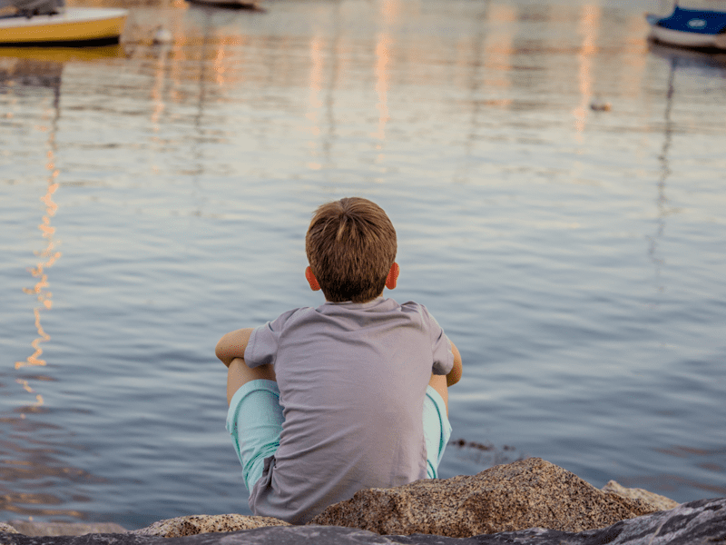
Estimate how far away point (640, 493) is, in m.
4.422
